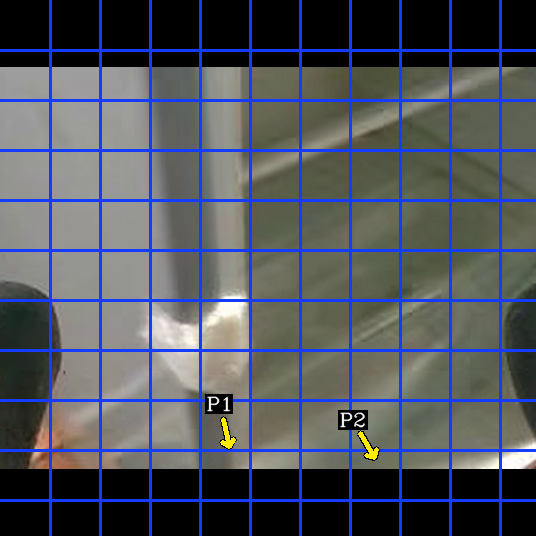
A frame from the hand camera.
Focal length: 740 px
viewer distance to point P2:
70.1 cm
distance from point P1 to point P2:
37.6 cm
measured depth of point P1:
35.8 cm
